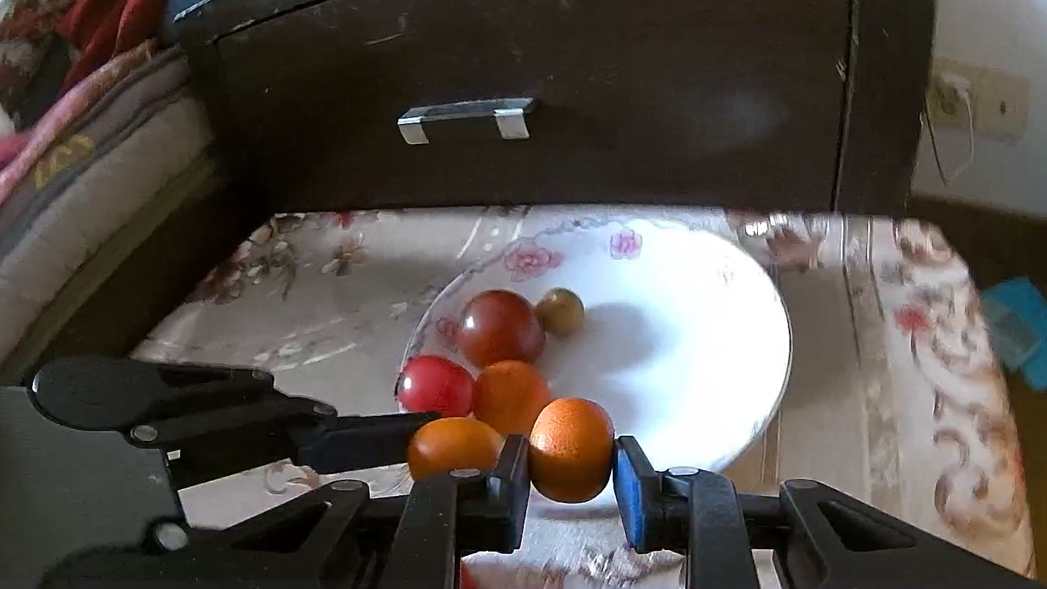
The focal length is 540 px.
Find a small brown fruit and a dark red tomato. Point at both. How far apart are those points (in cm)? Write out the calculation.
Small brown fruit: at (560, 311), depth: about 27.7 cm
Dark red tomato: at (499, 328), depth: about 25.3 cm
Offset in the image plane: about 2.9 cm
Depth offset = 27.7 - 25.3 = 2.4 cm
Total distance = sqrt(offset in the image plane^2 + depth offset^2) = sqrt(2.9^2 + 2.4^2) = 3.8 cm
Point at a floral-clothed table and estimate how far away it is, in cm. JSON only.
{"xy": [930, 356], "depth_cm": 23.7}
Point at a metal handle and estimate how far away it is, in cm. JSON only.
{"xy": [465, 116], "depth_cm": 31.4}
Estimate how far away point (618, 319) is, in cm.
29.0
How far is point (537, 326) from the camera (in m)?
0.26
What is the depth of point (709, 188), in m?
0.32
